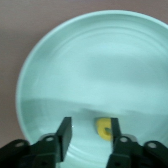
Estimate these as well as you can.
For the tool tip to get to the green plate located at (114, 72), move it 1.0 inches to the right, 2.1 inches up and 0.8 inches forward.
